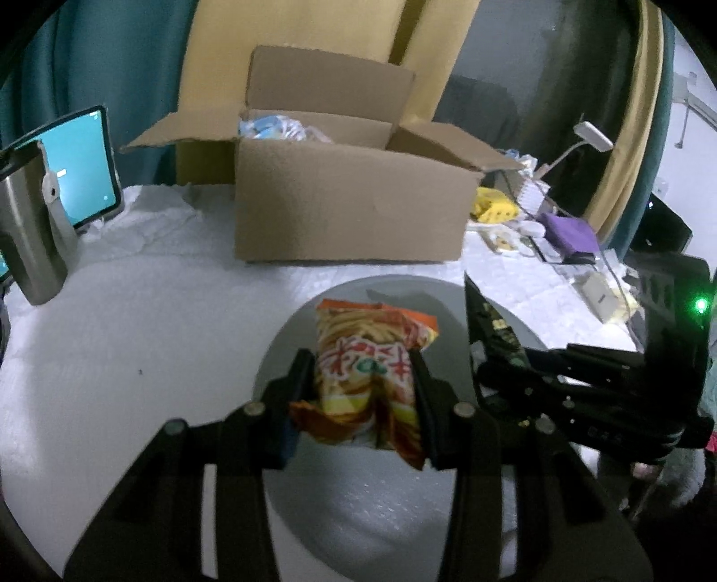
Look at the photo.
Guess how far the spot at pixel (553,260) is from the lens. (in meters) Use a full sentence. The estimated depth of the spot at pixel (553,260) from the camera is 0.432 meters.
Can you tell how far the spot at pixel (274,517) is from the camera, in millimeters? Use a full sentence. The spot at pixel (274,517) has a depth from the camera of 114 millimeters.
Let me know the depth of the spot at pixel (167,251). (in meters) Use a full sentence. The spot at pixel (167,251) lies at roughly 0.246 meters from the camera.
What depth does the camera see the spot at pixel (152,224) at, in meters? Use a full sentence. The distance between the lens and the spot at pixel (152,224) is 0.269 meters.
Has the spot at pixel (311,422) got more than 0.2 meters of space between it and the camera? no
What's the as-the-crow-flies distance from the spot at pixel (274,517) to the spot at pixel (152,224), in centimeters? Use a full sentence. distance from the spot at pixel (274,517) to the spot at pixel (152,224) is roughly 33.6 centimeters
